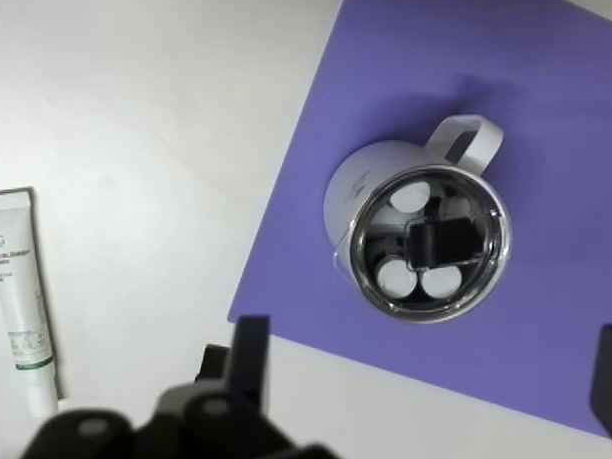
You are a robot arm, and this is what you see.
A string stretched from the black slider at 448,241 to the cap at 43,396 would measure 27.2 cm.
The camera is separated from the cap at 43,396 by 46.1 cm.
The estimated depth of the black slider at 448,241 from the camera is 38.8 cm.
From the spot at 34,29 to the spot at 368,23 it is 19.4 cm.
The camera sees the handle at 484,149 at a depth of 38.8 cm.
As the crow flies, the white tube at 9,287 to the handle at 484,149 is 28.8 cm.
